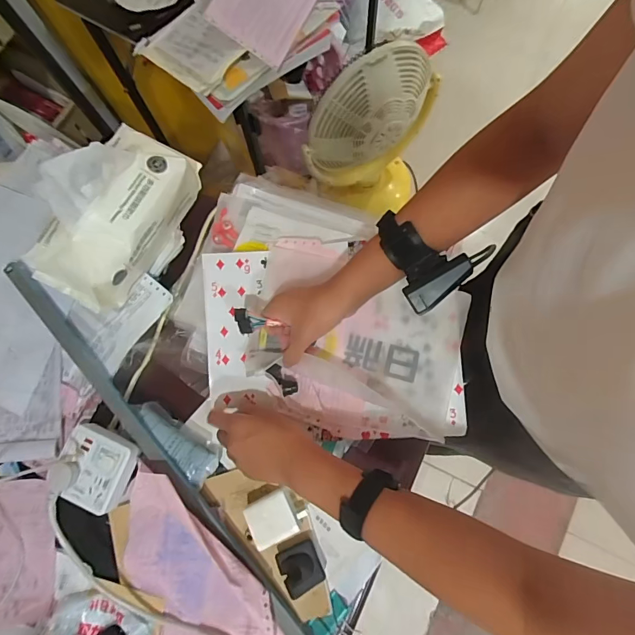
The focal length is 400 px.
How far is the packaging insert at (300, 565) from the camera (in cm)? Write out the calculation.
Opposite edges: (291, 544), (310, 590)
Physical size ≈ 5.8 cm
Size in the image = √((310 − 291)² + (590 − 544)²) = 50 px
Depth = focal length × physical size / size in the image = 400 × 5.8 / 50 = 46.4 cm
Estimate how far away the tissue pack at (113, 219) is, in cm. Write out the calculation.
Opposite edges: (145, 135), (59, 290)
Physical size ≈ 22.4 cm
Size in the image = √((145 − 59)² + (290 − 135)²) = 177 px
Depth = focal length × physical size / size in the image = 400 × 22.4 / 177 = 50.6 cm
